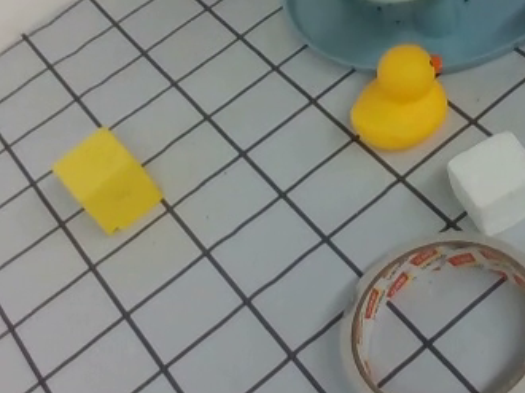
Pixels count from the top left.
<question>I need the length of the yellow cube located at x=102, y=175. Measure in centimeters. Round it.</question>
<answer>5 centimeters</answer>
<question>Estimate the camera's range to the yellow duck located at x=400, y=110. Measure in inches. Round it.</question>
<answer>19 inches</answer>
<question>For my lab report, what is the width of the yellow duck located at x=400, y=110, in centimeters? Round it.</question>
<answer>4 centimeters</answer>
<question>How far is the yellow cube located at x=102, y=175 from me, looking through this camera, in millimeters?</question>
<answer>485 millimeters</answer>
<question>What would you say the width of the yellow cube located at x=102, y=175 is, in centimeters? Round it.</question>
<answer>3 centimeters</answer>
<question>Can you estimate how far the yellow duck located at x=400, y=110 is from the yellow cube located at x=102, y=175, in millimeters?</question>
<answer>152 millimeters</answer>
